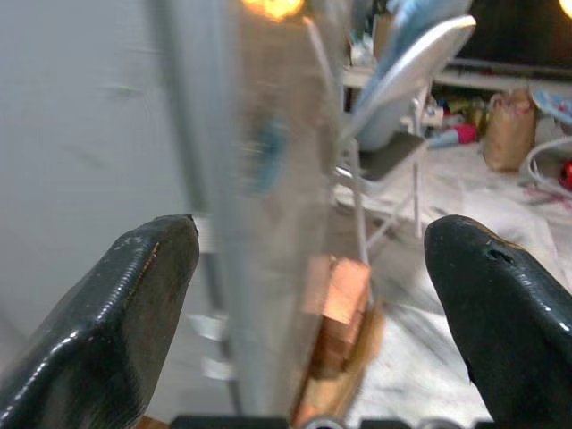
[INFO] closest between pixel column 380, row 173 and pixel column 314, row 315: Pixel column 314, row 315
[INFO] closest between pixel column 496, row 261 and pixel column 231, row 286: Pixel column 496, row 261
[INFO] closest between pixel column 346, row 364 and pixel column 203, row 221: Pixel column 203, row 221
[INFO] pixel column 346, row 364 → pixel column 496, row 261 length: 92.0cm
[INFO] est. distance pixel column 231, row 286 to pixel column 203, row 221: 7.8cm
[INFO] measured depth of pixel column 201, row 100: 24.2cm
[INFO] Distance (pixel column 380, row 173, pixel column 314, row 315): 40.3cm
